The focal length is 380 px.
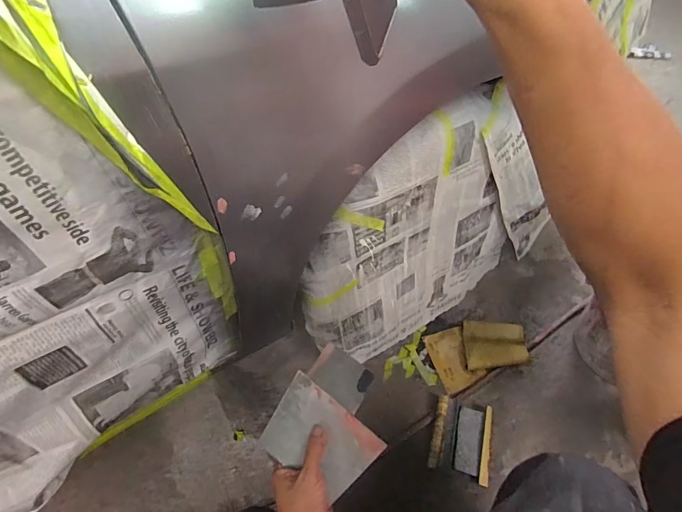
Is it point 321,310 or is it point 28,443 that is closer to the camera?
point 28,443

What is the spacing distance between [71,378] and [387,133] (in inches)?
18.38

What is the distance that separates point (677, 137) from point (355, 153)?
32.5cm

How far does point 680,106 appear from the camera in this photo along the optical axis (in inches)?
52.60

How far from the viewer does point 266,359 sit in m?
0.940

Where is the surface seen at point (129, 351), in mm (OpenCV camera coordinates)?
(-257, 116, 457)

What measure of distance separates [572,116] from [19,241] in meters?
0.401

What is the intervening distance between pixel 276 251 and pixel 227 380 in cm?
43.6

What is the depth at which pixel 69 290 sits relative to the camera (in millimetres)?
349

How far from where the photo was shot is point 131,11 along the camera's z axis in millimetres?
282

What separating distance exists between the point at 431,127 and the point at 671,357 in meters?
0.430

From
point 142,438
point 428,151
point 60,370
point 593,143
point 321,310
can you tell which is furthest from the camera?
point 142,438

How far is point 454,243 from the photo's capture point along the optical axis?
797 millimetres

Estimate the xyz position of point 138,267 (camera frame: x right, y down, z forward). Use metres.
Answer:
(-0.209, 0.011, 0.387)

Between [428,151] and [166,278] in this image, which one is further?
[428,151]

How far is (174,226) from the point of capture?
390 millimetres

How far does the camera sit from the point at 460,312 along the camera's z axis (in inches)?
38.43

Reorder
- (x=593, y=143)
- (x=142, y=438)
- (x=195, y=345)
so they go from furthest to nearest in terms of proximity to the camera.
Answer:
(x=142, y=438) → (x=195, y=345) → (x=593, y=143)

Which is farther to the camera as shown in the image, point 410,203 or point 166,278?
point 410,203

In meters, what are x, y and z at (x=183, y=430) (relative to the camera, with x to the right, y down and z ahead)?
(-0.347, 0.385, 0.828)

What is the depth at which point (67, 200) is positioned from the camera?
0.309 metres

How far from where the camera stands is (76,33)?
274 mm

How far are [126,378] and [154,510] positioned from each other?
1.500ft
